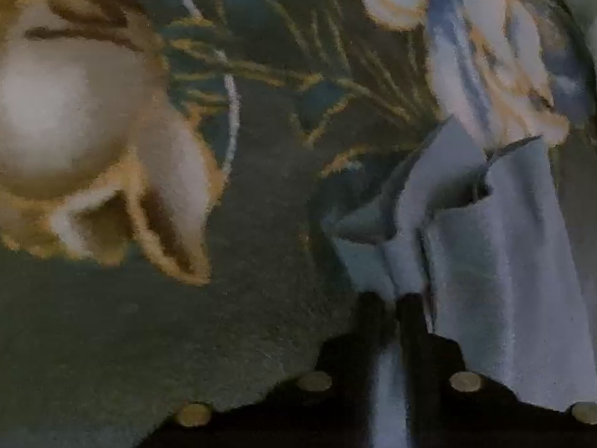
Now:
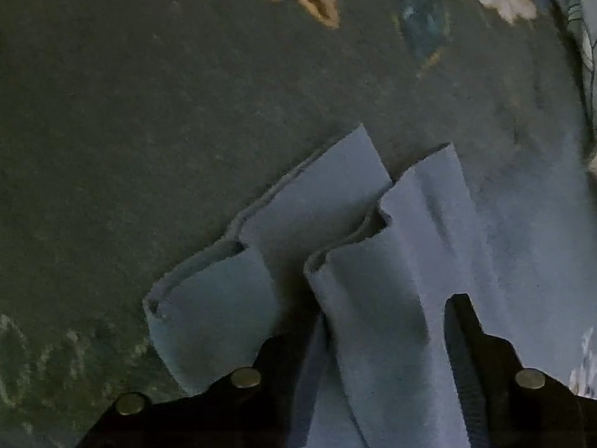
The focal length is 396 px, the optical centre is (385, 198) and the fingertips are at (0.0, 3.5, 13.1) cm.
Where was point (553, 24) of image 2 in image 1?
[592, 135]
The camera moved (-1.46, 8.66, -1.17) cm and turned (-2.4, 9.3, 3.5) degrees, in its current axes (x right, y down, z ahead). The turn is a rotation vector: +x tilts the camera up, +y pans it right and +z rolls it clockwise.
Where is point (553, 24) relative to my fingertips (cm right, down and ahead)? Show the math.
Match in image 1: (592, 135)
Lens distortion: too large to triangulate
Depth: about 27.9 cm
Right of the camera: about 13.7 cm
Down from the camera: about -14.2 cm
From the fingertips = (right, down, depth) - fingertips = (13.7, -14.2, 27.9) - (0.0, 3.5, 13.1) = (13.7, -17.7, 14.8) cm
Would closing now pinch that exact spot? no
